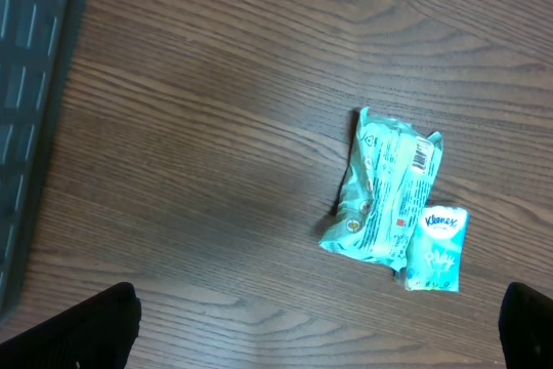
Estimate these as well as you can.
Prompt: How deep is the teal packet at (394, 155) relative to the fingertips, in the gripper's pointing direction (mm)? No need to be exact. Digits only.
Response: 182

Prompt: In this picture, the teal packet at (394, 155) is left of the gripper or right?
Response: right

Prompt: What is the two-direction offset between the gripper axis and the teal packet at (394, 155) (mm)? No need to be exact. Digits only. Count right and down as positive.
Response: [74, 24]

